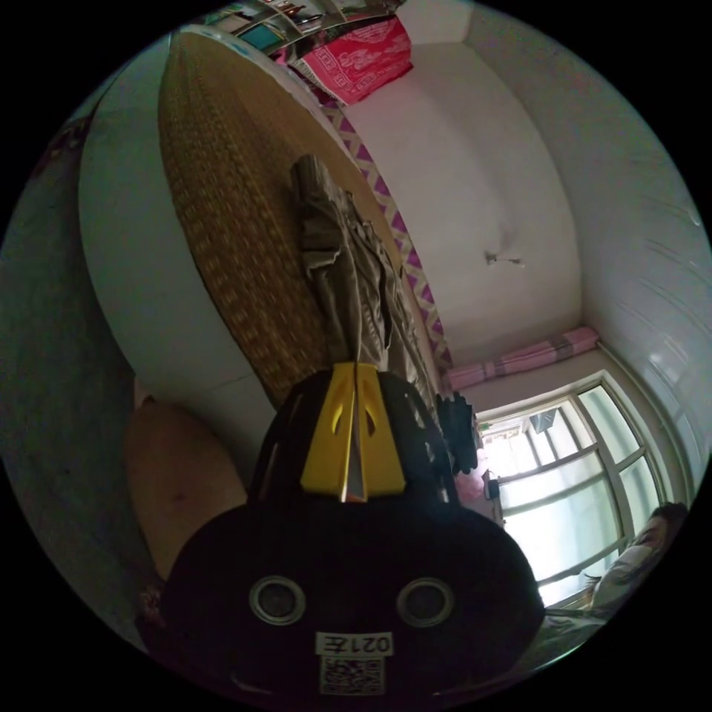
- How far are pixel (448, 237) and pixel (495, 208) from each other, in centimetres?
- Best guess: 69.7 centimetres.
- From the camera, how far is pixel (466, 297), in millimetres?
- I'd say 2419 millimetres.
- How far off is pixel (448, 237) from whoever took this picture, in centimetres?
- About 205.5 centimetres.
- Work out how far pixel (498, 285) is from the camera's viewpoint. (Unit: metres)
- I'd estimate 2.235 metres.
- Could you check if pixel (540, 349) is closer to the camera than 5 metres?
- Yes
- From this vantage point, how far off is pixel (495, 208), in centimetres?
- Depth: 171.2 centimetres.
